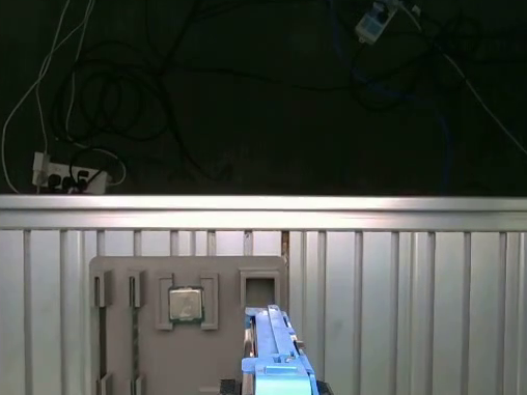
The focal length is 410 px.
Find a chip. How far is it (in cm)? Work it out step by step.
Position in the image: (185, 305)
Edges: (168, 304), (202, 304)
Apparent span = 202 - 168 = 34 px
Actual span: about 3.5 cm
Distance = focal length * actual span / apparent span = 410 * 3.5 / 34 = 42.2 cm
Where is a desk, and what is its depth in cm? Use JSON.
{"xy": [436, 297], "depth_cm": 44.5}
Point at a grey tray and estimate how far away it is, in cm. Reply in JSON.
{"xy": [126, 274], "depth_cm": 42.6}
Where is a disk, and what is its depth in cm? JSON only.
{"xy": [274, 347], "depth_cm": 16.3}
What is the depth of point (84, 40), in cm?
124.0
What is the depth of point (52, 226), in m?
0.437
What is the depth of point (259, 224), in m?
0.441
